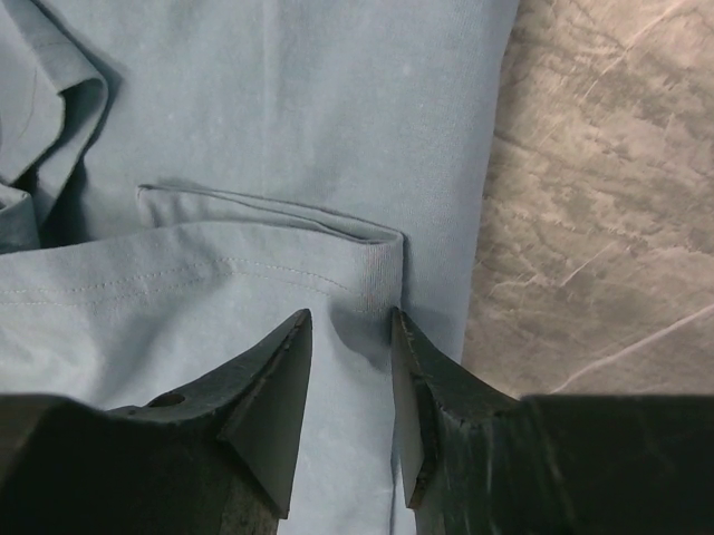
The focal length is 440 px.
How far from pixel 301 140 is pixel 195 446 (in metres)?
0.116

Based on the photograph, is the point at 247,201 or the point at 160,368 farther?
the point at 160,368

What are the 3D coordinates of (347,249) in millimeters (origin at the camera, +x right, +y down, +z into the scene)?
(-6, -5, 147)

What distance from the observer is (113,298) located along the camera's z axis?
0.165 meters

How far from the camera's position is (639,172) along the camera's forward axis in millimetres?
127

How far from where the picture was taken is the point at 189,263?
0.169m

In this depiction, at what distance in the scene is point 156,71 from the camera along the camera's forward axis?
0.541ft

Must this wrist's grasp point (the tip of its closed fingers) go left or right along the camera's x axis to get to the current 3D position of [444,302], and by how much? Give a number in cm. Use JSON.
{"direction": "right", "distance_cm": 3.2}

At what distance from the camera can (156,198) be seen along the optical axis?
6.79 inches

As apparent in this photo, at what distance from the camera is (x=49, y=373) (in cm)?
21.7

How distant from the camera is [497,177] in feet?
0.465

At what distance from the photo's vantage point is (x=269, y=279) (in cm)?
16.9

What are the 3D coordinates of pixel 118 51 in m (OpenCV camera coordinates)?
(-0.095, -0.082, 0.166)

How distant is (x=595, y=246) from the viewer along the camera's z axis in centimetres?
13.8

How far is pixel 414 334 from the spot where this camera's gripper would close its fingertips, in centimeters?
3.7

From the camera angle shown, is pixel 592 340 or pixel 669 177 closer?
pixel 669 177

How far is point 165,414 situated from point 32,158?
186 mm

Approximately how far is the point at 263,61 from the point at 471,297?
109 mm

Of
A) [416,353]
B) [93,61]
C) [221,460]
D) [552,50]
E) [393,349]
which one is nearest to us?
[221,460]

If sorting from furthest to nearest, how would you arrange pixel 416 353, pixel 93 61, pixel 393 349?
1. pixel 93 61
2. pixel 393 349
3. pixel 416 353

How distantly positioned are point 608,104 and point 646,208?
3.3 cm

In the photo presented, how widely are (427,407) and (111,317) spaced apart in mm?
144

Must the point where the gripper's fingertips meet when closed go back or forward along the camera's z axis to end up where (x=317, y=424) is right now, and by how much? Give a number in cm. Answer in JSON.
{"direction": "forward", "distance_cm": 2.9}

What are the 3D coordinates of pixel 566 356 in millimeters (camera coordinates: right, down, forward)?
(70, 32, 153)

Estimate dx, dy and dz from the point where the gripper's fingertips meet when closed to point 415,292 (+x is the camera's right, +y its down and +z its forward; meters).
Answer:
(0.022, -0.009, 0.001)

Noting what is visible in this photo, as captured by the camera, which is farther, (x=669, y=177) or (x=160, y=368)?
(x=160, y=368)

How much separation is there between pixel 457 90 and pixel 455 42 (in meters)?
0.012
